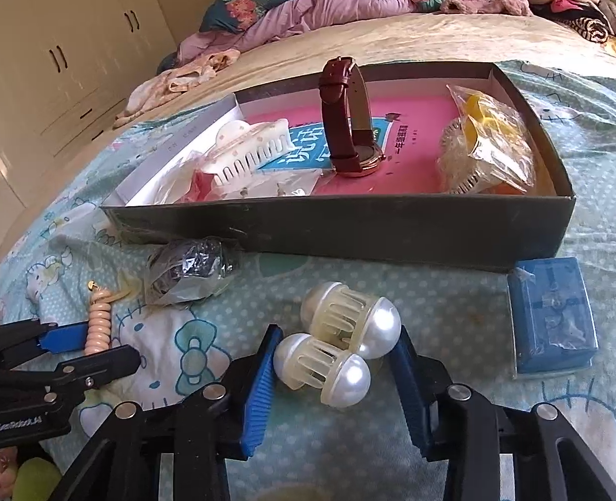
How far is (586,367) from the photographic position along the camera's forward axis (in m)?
0.073

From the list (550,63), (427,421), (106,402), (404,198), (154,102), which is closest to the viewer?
(427,421)

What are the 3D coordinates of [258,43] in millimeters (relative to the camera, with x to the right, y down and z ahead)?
(-260, -1001, 1223)

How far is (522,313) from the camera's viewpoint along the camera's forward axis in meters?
0.086

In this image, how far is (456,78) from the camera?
0.235 m

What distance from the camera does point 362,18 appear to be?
1078mm

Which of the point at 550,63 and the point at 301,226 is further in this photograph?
the point at 550,63

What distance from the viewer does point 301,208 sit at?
125 mm

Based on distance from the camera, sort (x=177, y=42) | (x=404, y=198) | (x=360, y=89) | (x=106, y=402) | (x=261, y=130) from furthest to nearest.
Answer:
1. (x=177, y=42)
2. (x=261, y=130)
3. (x=360, y=89)
4. (x=106, y=402)
5. (x=404, y=198)

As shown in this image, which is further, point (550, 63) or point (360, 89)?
point (550, 63)

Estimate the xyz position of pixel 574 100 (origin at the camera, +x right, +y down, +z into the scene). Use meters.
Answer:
(0.263, -0.156, 0.190)

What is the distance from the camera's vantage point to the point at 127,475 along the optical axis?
43mm

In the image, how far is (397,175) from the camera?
175mm

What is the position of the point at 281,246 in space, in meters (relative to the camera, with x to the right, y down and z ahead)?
(-0.013, -0.002, 0.153)

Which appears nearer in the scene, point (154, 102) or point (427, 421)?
point (427, 421)

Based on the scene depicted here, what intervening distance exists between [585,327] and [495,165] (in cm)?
7.1

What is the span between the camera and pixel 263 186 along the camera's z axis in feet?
0.615

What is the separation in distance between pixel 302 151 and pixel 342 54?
16.73 inches

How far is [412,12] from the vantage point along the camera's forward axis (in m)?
1.032

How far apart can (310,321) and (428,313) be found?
0.051m

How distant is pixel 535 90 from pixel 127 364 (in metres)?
0.423

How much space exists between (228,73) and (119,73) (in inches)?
74.52

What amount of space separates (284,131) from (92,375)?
20.5 cm
